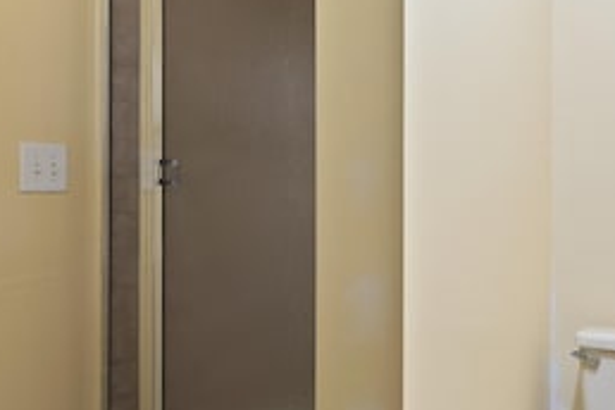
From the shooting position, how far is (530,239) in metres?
1.73

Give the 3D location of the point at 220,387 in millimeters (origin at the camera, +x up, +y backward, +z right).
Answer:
(-536, -1809, -241)

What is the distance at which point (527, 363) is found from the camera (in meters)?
1.73

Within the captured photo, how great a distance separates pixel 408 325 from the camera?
3.51 ft

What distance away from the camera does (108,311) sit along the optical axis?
206 centimetres

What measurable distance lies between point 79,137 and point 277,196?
2.44ft

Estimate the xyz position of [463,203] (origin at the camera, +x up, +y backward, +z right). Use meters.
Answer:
(0.00, -1.29, 0.35)

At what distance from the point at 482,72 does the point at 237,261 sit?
871 mm

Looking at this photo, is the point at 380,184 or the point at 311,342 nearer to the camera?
the point at 380,184

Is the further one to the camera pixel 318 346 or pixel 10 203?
pixel 10 203

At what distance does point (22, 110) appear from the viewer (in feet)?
6.17

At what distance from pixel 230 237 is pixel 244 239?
0.17 feet

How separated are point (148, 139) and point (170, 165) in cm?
11

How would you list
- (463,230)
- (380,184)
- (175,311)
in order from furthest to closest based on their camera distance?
(175,311) → (463,230) → (380,184)

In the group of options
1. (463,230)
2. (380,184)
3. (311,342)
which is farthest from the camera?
(311,342)

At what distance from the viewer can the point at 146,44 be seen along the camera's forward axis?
76.9 inches

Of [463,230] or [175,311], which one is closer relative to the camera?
[463,230]

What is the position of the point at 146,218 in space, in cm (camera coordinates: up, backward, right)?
(-4, -195, -48)

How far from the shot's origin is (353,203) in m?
1.12

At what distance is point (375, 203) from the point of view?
3.58 ft

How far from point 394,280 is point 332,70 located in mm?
415

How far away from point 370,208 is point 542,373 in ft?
3.73

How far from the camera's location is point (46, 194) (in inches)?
76.3
